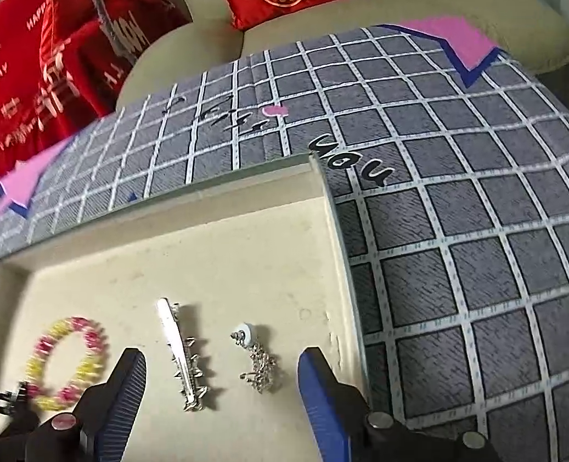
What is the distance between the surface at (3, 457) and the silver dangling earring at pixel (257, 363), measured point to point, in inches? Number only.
4.7

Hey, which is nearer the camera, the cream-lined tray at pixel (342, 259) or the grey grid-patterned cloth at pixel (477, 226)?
cream-lined tray

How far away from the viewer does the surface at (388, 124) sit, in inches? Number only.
9.1

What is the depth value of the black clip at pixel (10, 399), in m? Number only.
0.148

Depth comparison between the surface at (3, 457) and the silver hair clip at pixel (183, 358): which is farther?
silver hair clip at pixel (183, 358)

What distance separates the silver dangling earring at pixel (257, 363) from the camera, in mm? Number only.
152

